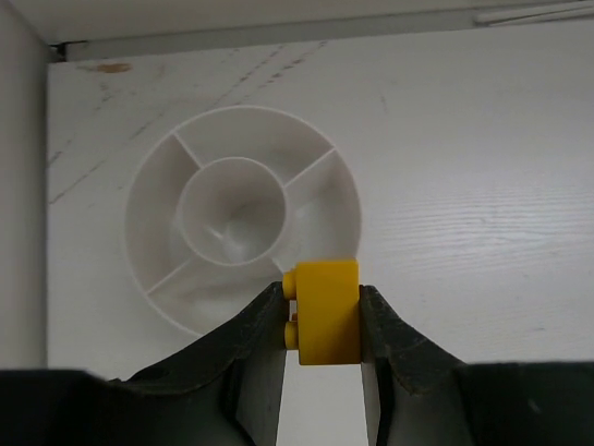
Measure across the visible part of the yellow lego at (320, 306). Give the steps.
Real size ≈ 3.1 cm
Endpoints: (320, 261), (322, 365)
Size in the image = √((322 - 320)² + (365 - 261)²) = 104 px
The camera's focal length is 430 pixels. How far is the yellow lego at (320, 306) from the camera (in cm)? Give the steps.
Depth = focal length × real size / size in the image = 430 × 3.1 / 104 = 12.8 cm
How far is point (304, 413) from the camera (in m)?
0.33
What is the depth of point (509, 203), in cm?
36.2
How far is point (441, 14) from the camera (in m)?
0.41
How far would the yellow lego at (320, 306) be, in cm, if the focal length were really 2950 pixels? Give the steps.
Depth = focal length × real size / size in the image = 2950 × 3.1 / 104 = 87.9 cm
